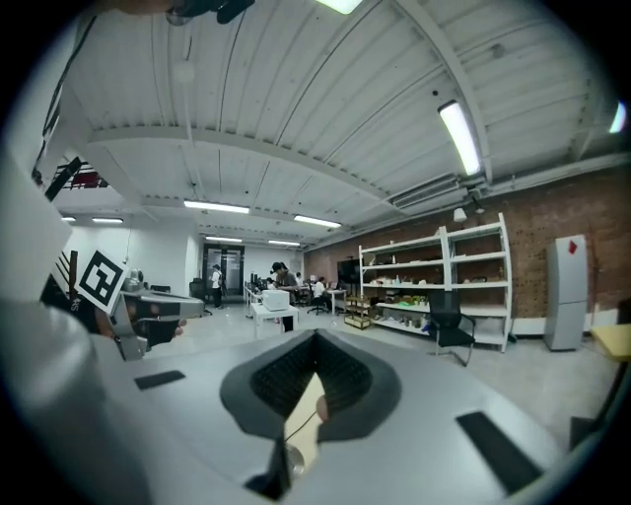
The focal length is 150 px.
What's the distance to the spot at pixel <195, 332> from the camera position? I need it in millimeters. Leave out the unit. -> 2386
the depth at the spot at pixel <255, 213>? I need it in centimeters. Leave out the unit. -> 331
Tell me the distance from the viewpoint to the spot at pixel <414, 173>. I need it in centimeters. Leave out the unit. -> 200
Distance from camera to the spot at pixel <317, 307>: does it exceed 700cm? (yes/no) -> no
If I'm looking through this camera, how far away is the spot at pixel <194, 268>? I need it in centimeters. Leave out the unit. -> 406
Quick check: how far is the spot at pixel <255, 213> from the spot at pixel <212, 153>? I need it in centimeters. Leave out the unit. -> 183
